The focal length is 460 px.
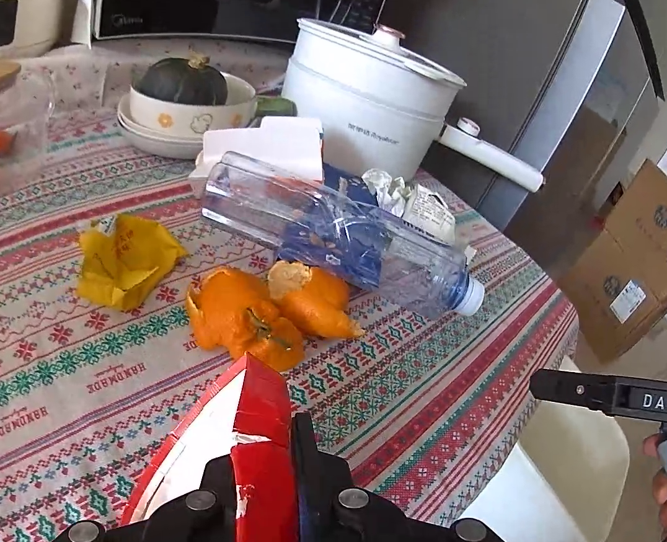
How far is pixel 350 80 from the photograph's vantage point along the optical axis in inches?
15.74

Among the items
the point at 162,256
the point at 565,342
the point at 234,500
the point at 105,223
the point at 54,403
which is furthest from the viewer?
the point at 565,342

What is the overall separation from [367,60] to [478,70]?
0.38 m

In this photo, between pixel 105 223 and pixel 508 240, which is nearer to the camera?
pixel 105 223

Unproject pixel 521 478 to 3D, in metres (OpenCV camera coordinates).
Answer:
(0.213, 0.210, 0.332)

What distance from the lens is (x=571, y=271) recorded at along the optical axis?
3.773ft

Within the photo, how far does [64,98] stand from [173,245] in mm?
353

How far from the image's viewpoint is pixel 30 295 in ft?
0.71

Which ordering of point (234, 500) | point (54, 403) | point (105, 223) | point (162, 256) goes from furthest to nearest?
1. point (162, 256)
2. point (105, 223)
3. point (54, 403)
4. point (234, 500)

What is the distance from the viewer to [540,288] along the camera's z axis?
47.6 centimetres

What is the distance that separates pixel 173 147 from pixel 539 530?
0.60m

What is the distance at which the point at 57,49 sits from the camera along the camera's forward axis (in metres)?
0.39

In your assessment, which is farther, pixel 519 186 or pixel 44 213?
pixel 519 186

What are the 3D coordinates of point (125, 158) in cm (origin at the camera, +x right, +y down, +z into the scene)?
(-23.2, -13.8, 38.0)

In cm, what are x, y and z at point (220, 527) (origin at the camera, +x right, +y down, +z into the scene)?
(-2.1, 5.0, 6.0)

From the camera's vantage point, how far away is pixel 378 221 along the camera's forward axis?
0.28 metres

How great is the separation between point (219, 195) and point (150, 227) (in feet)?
0.20

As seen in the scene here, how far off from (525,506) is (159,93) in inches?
23.67

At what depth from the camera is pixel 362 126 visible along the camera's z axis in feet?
1.41

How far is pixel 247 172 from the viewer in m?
0.27

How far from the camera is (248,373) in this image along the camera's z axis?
109 mm

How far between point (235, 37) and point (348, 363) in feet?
1.61

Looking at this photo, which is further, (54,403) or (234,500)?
(54,403)
